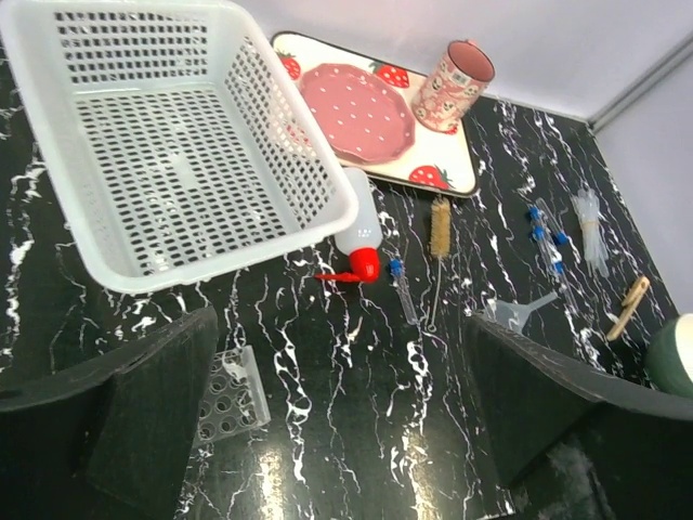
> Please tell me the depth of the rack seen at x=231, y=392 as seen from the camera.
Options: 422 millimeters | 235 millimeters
422 millimeters
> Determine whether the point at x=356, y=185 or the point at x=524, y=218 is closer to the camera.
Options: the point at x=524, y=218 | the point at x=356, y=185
the point at x=356, y=185
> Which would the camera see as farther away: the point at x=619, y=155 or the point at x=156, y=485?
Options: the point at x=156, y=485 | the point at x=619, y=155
the point at x=619, y=155
